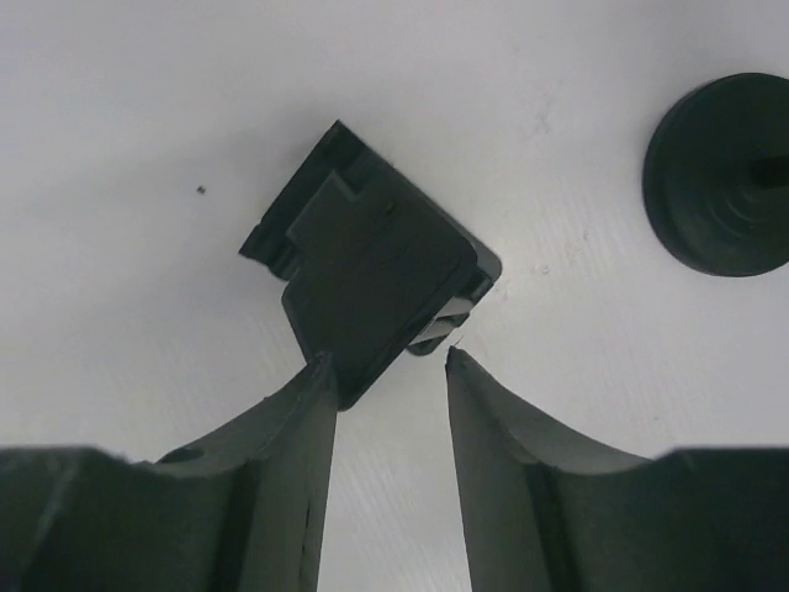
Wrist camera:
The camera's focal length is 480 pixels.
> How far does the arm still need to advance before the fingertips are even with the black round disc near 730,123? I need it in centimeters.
about 15.7 centimeters
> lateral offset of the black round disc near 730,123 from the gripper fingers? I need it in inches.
right 7.2 inches
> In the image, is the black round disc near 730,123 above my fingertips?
yes
